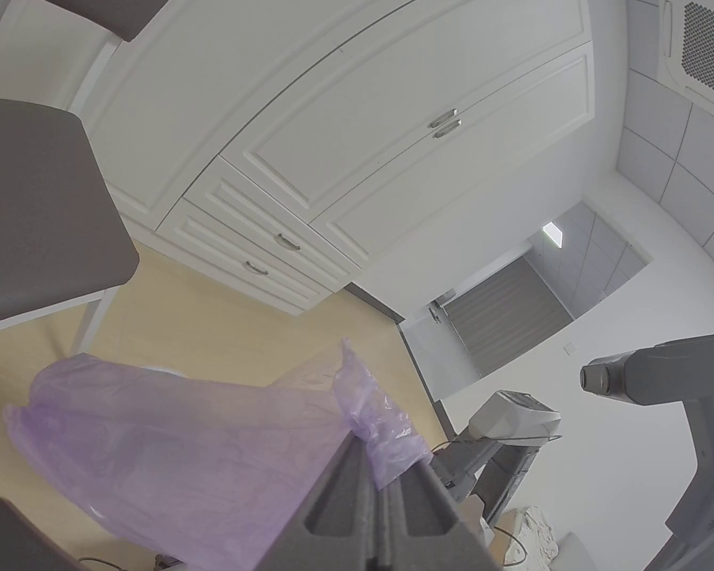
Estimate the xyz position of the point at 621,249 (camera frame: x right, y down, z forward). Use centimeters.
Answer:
(343.4, -48.6, 264.7)

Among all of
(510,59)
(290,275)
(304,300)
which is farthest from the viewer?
(304,300)

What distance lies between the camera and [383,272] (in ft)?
7.321

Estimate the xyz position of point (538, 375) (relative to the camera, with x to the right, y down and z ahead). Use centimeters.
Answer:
(146.3, 73.7, 189.6)

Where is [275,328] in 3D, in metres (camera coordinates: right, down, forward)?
(-0.376, 0.193, 1.233)

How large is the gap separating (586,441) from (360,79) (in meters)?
2.574

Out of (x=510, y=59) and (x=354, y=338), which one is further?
(x=354, y=338)

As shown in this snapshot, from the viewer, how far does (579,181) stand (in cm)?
202.5

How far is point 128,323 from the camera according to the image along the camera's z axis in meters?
0.655

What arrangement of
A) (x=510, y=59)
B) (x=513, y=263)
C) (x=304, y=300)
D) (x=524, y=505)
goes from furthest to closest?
(x=513, y=263) → (x=524, y=505) → (x=304, y=300) → (x=510, y=59)

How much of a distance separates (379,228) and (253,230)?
0.496 metres

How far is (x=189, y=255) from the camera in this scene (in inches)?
37.32

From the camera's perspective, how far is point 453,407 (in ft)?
7.255

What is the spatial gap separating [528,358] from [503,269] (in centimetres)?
529.0

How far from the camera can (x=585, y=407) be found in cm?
157.7

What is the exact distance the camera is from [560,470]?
1505mm

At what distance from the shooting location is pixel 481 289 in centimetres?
679.3

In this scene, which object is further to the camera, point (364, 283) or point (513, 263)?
point (513, 263)

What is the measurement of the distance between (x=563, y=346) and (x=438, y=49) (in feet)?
7.315

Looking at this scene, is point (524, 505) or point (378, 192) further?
point (524, 505)

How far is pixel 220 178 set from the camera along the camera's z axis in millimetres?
760

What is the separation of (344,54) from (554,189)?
7.576ft

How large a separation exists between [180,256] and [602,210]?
129.63 inches
